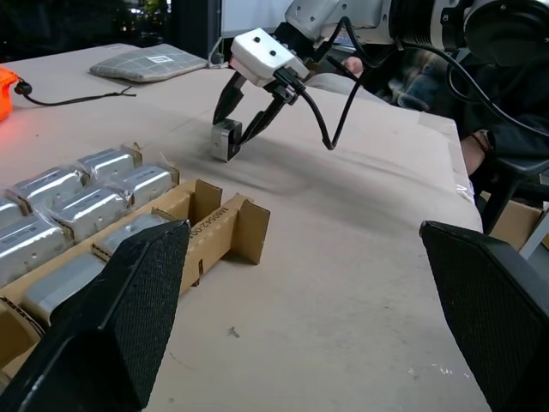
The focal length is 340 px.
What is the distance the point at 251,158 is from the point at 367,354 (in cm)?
26.0

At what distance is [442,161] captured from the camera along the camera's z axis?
1.530 ft

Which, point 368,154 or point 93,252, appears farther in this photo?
point 368,154

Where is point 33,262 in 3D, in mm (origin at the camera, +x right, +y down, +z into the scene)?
(-137, 30, 189)

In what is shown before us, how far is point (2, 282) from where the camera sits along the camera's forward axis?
0.577ft

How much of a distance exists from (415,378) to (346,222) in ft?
0.494

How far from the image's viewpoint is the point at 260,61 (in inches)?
11.66

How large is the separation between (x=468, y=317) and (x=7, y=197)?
26.4 cm

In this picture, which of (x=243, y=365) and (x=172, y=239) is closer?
(x=172, y=239)

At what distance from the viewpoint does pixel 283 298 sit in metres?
0.235

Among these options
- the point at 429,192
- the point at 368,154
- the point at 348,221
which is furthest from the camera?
the point at 368,154

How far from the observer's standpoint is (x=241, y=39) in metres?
0.299

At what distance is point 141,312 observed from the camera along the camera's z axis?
6.7cm

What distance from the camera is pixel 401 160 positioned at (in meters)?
0.451

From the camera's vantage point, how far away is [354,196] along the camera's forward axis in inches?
14.24

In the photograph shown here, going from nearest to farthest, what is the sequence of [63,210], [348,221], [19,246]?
[19,246]
[63,210]
[348,221]

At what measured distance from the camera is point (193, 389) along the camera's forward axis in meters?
0.176

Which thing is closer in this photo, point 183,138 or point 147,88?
point 183,138

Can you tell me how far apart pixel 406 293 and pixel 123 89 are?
1.700 feet

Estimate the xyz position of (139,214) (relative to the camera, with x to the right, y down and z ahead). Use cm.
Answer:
(-9.5, 0.4, 23.5)

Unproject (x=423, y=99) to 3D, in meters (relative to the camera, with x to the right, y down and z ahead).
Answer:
(0.401, -0.296, 0.918)

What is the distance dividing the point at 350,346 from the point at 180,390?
4.03 inches

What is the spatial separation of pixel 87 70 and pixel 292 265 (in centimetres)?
56.6
